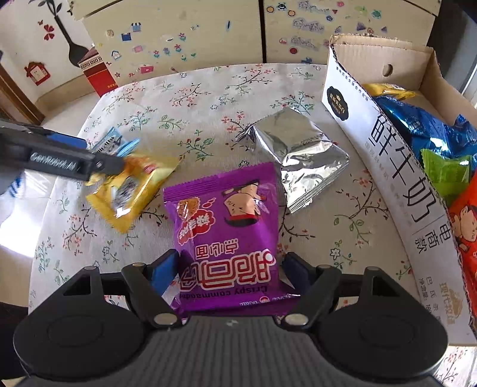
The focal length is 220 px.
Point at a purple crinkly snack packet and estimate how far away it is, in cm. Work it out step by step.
Pixel: (226, 235)
Opposite edges: (179, 255), (278, 238)
Size in pixels = sqrt((278 - 179)**2 + (255 - 238)**2) = 100 px
True size ~ 6.1 cm
Depth = focal length * true size / size in pixels = 220 * 6.1 / 100 = 13.4 cm
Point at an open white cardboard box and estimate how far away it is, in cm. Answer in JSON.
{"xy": [388, 166], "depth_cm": 14.6}
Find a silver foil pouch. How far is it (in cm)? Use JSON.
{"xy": [300, 157], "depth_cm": 16.6}
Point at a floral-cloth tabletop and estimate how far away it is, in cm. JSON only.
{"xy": [208, 98], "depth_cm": 25.5}
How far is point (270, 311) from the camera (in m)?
0.105
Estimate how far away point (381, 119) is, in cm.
13.4
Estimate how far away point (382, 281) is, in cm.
7.1
